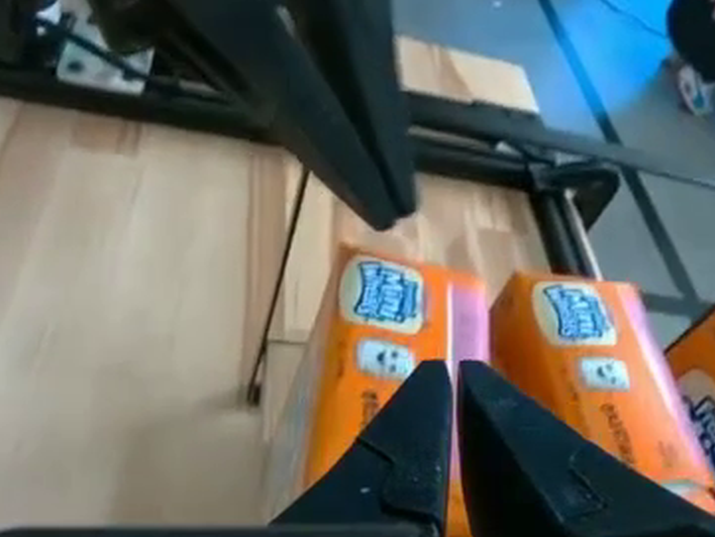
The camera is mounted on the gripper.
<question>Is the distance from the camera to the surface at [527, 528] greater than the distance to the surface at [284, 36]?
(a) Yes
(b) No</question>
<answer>b</answer>
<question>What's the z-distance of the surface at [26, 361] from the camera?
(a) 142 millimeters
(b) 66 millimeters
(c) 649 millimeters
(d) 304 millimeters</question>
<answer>d</answer>
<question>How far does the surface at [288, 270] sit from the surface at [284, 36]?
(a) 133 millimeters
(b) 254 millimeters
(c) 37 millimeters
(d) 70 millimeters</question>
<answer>b</answer>
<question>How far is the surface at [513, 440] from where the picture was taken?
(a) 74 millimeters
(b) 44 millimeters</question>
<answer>a</answer>
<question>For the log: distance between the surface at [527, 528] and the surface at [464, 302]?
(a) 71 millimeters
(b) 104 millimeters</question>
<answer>b</answer>
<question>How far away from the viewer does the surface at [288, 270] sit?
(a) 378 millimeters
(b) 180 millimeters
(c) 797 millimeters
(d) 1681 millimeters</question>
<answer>a</answer>
